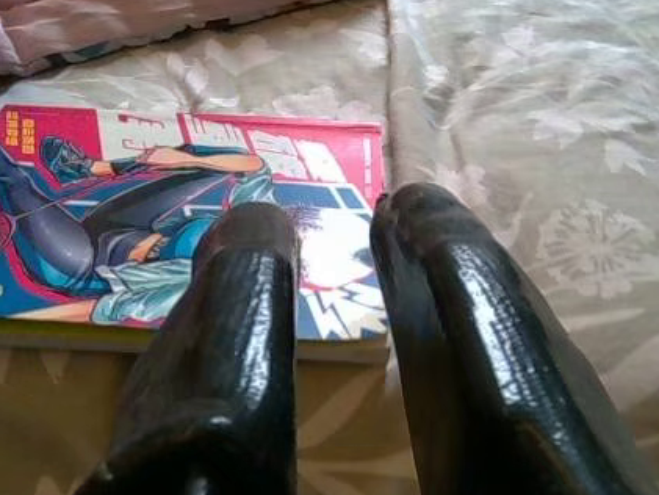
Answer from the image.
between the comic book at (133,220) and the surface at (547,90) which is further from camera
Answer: the surface at (547,90)
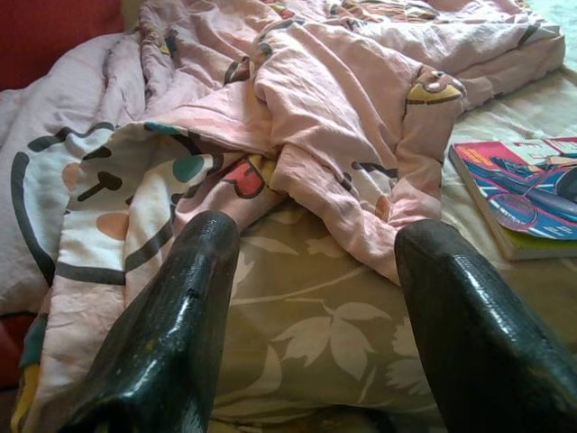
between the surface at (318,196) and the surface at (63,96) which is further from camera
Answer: the surface at (63,96)
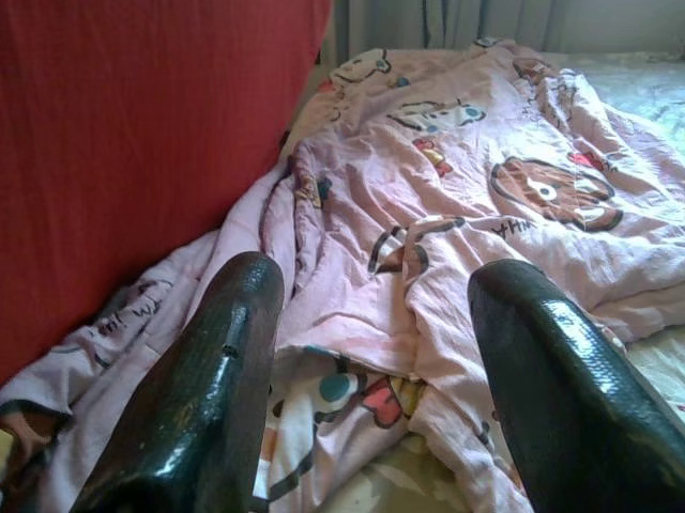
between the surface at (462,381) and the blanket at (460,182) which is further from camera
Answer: the blanket at (460,182)
